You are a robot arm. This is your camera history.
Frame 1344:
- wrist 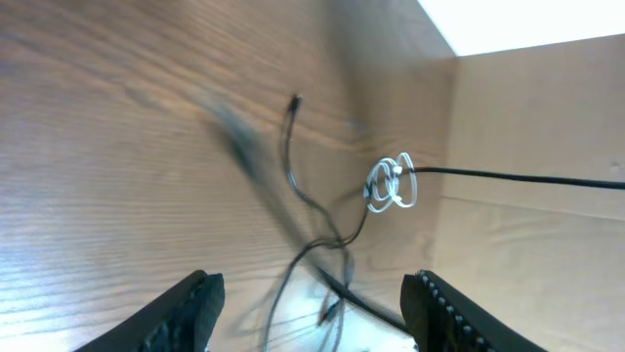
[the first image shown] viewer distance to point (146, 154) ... 266 millimeters
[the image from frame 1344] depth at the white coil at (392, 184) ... 644 millimeters
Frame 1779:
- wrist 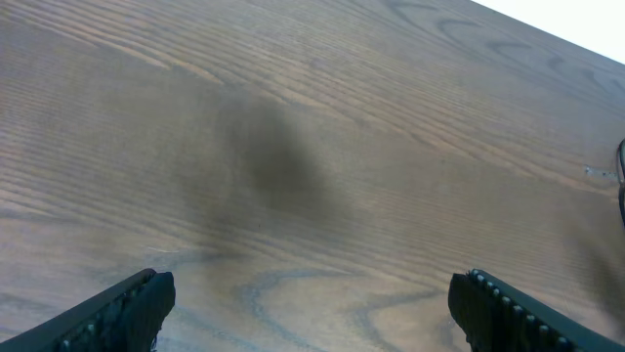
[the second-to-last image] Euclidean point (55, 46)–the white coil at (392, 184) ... 555 millimeters
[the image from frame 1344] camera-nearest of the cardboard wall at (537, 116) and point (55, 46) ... point (55, 46)
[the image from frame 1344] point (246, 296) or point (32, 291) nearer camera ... point (32, 291)
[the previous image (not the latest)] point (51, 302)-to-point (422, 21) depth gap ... 466 millimeters
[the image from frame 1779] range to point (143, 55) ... 349 millimeters
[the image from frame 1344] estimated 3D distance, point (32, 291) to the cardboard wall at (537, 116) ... 970 millimeters
